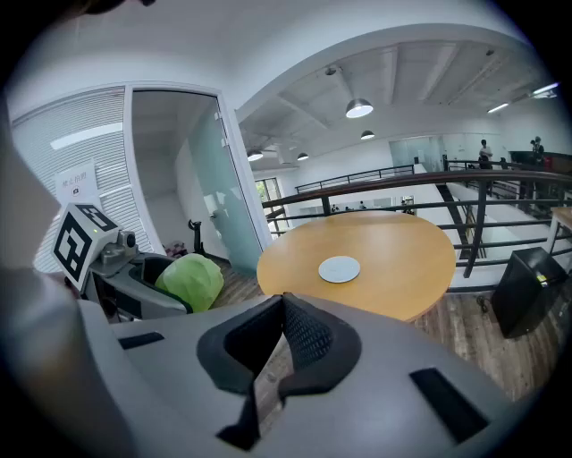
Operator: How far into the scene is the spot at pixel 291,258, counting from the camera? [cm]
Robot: 66.0 cm
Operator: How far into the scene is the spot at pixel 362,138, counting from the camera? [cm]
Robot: 414.3 cm
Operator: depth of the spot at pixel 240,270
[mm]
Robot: 2031 mm
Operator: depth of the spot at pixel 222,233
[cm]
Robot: 191.3 cm
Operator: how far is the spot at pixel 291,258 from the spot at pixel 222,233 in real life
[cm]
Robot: 158.2 cm
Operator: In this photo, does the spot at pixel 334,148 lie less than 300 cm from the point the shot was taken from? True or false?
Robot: false
